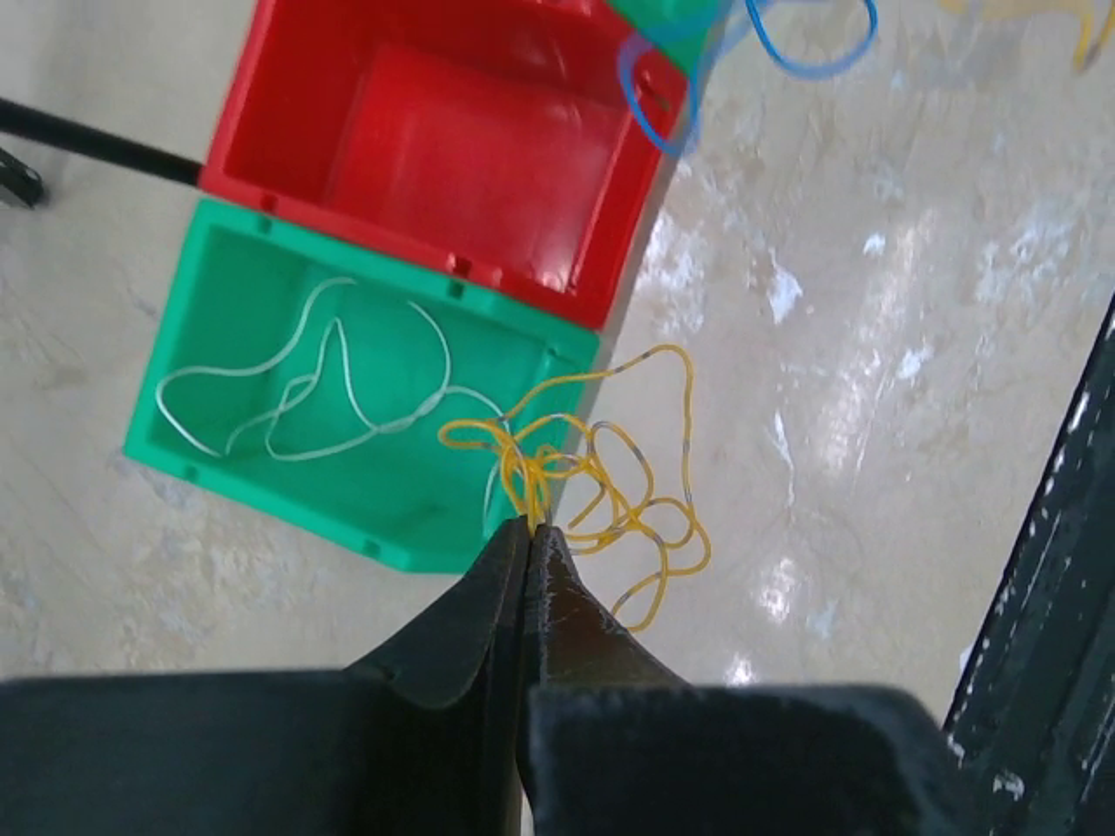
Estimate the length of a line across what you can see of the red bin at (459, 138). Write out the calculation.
Actual size ≈ 18.0 cm
Edge pixels: (245, 49), (650, 182)
Size in the image = sqrt((650 - 245)^2 + (182 - 49)^2) = 426 px
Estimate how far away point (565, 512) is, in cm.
34.9
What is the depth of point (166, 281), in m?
0.377
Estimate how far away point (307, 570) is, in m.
0.371
